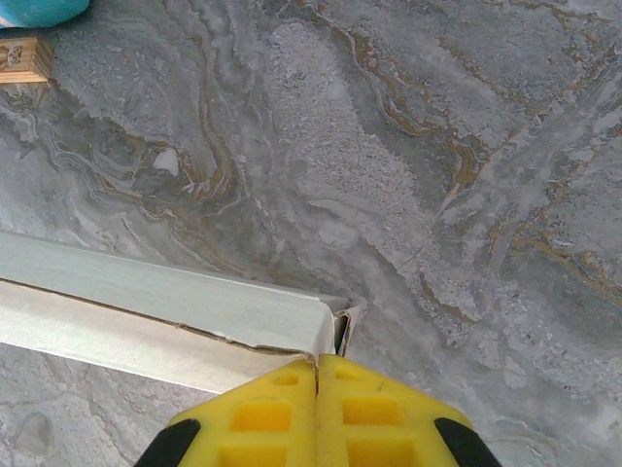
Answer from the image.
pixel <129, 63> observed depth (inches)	11.2
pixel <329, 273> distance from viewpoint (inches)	9.2
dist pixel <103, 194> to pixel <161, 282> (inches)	8.2
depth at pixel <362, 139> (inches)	9.3
